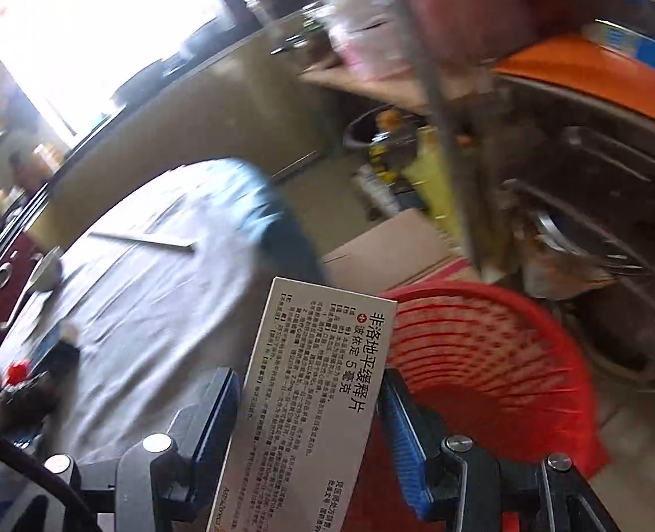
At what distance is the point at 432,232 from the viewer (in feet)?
1.666

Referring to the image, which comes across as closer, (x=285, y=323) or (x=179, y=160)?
(x=285, y=323)

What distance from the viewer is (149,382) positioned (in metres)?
0.272

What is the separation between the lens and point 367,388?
0.346 ft

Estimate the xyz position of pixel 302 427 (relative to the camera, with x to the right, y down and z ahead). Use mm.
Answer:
(-7, 50, 101)

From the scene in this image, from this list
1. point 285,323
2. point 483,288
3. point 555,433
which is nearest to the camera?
point 285,323

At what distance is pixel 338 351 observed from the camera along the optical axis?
11.1cm

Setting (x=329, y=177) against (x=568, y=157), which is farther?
(x=329, y=177)

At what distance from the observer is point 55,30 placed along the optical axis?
1.269 meters

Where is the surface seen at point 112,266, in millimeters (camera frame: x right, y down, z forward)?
(-346, -3, 495)

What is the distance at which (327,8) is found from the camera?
20.23 inches

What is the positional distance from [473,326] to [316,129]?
150.6 cm

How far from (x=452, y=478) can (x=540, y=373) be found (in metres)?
0.219

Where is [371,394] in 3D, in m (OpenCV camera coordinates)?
(0.014, 0.040, 0.104)

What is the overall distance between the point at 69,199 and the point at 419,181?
5.321 feet

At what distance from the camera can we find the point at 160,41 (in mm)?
1620

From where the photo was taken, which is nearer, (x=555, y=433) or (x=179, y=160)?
(x=555, y=433)

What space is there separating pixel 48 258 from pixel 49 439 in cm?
51.1

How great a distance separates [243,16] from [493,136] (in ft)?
4.920

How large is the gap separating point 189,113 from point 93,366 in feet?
4.465

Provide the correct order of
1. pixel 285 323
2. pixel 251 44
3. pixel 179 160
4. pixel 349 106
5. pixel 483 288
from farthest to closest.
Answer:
pixel 179 160 > pixel 251 44 > pixel 349 106 > pixel 483 288 > pixel 285 323

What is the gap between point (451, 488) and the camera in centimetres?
6.7

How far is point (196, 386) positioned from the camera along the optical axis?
24.0cm
